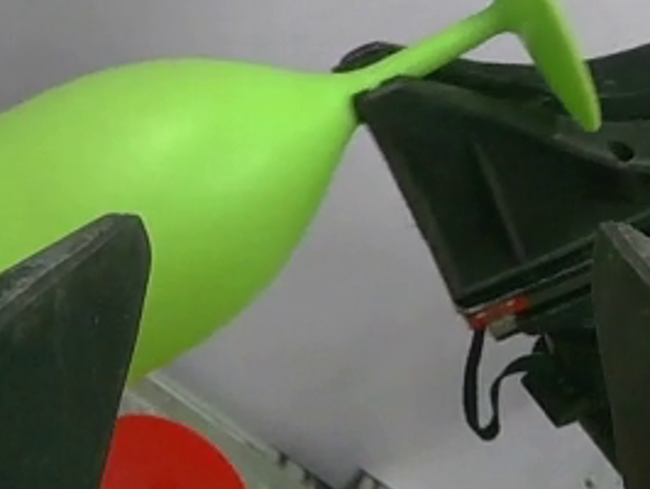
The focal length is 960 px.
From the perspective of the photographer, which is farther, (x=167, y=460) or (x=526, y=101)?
(x=167, y=460)

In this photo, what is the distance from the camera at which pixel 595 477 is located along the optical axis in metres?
0.648

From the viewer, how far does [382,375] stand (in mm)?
961

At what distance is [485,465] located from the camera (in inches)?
38.45

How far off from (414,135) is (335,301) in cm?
69.0

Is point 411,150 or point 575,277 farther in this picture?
point 575,277

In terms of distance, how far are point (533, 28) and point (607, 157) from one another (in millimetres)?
52

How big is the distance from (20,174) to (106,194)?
2.2cm

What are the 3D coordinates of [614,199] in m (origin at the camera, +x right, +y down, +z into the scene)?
(0.087, -0.013, 0.281)

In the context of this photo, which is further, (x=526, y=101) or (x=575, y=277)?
(x=575, y=277)

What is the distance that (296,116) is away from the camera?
24.1cm

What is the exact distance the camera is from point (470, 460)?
0.978 metres

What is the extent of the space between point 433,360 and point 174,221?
0.735 metres

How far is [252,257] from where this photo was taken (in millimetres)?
244

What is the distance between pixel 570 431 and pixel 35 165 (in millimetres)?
797

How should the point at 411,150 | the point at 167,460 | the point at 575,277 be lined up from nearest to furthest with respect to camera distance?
the point at 411,150 → the point at 575,277 → the point at 167,460

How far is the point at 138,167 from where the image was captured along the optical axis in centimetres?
22.8

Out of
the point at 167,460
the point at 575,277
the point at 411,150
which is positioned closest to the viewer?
the point at 411,150

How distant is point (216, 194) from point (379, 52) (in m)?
0.060

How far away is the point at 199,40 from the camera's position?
0.872 meters

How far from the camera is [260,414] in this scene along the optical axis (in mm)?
1010

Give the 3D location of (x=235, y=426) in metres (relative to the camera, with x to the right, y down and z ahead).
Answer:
(-0.084, 0.174, 0.970)

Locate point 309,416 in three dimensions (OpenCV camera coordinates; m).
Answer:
(-0.014, 0.171, 0.999)
